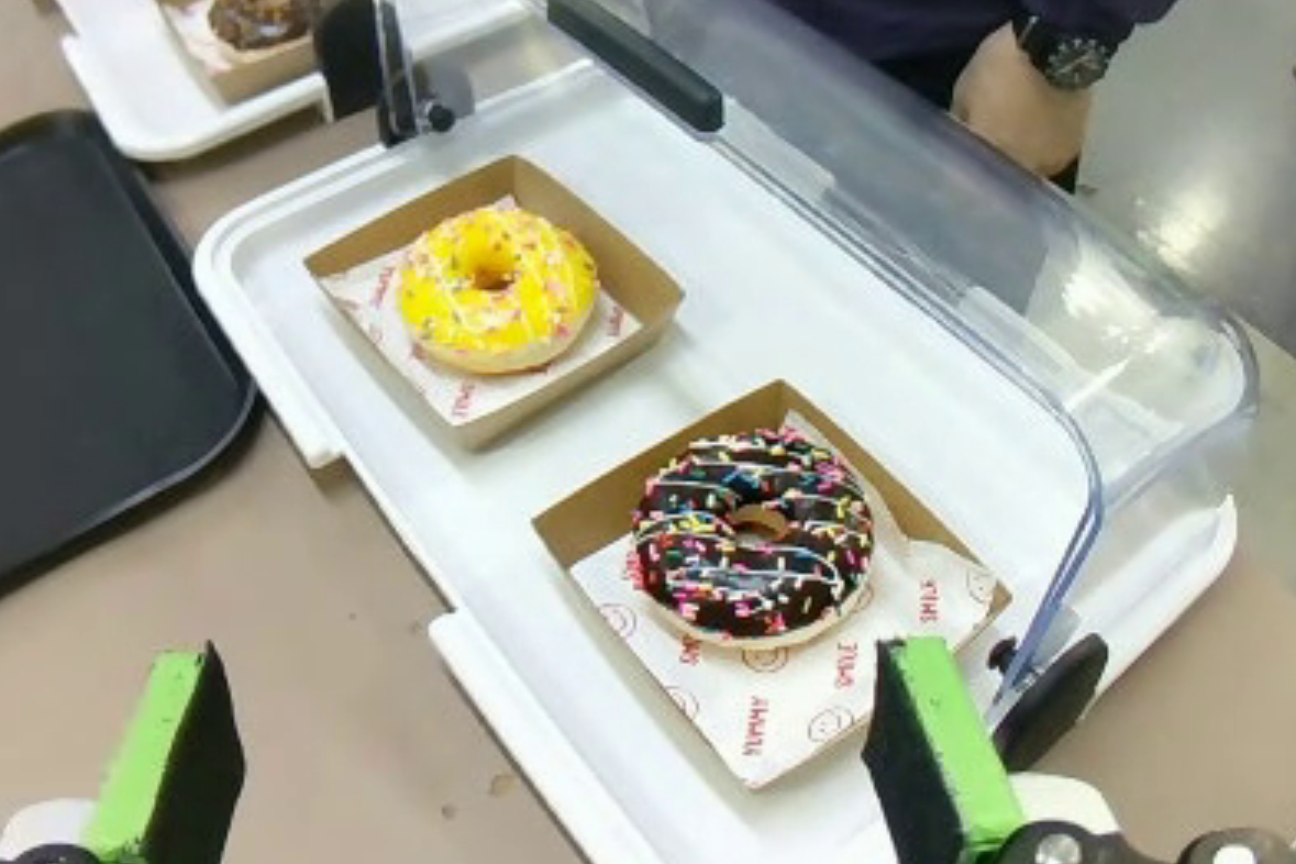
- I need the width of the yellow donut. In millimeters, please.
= 93
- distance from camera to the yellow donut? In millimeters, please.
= 567
